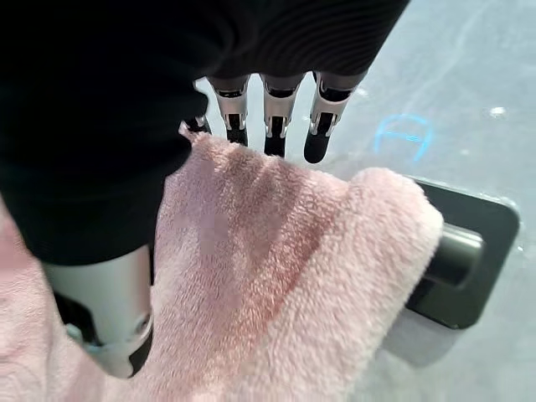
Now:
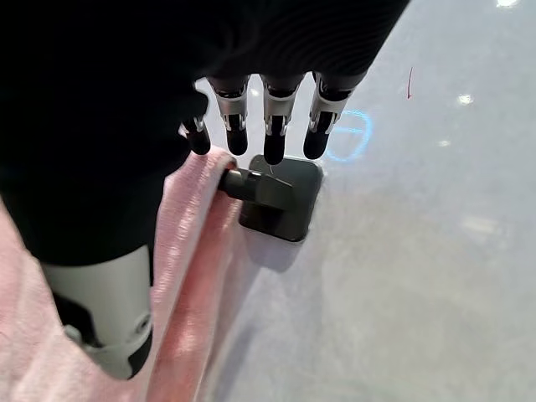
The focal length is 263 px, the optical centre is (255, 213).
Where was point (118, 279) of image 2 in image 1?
on the gripper
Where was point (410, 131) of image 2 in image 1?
out of view
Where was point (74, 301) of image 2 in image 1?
on the gripper
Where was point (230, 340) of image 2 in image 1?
out of view
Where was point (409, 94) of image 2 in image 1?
out of view
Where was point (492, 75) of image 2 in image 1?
out of view
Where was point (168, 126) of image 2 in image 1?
on the gripper
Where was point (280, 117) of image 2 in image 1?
on the gripper
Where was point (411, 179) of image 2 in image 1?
out of view
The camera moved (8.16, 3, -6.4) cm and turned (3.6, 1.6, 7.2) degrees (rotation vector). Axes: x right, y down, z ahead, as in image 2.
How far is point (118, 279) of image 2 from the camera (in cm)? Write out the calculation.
Match in image 1: it moves with the camera, so can't triangulate
Depth by eye ≈ 6.6 cm
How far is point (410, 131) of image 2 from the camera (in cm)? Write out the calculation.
Match in image 1: out of view, so can't triangulate
Depth by eye ≈ 22.1 cm
